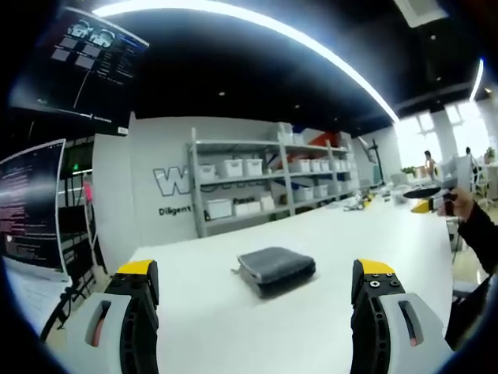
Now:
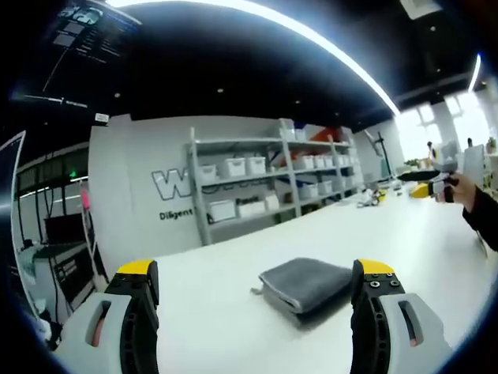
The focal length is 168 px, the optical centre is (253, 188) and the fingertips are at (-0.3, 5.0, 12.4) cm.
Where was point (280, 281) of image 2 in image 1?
[253, 262]
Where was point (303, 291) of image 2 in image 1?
[267, 268]
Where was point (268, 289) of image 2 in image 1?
[243, 267]
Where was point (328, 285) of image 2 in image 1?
[289, 265]
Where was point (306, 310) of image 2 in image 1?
[266, 281]
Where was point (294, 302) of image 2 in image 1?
[257, 274]
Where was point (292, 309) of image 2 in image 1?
[255, 280]
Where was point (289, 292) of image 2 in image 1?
[256, 268]
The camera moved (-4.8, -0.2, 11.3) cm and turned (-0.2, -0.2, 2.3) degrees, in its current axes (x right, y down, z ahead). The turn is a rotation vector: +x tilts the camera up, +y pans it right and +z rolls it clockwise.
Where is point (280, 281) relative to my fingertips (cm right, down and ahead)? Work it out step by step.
In image 1: (253, 262)
Lens distortion: too large to triangulate
Depth ~ 31.7 cm
Right of the camera ~ 5.9 cm
Down from the camera ~ 19.9 cm
From the fingertips = (right, down, depth) - fingertips = (5.9, 19.9, 31.7) - (-0.3, 5.0, 12.4) = (6.2, 14.9, 19.3) cm
Is that point where the fingertips would close? no
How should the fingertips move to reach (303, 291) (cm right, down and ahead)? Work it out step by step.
In image 1: (267, 268)
Lens distortion: too large to triangulate
Depth ~ 25.9 cm
Right of the camera ~ 9.3 cm
Down from the camera ~ 18.9 cm
From the fingertips = (right, down, depth) - fingertips = (9.3, 18.9, 25.9) - (-0.3, 5.0, 12.4) = (9.6, 13.9, 13.5) cm
Is that point where the fingertips would close? no
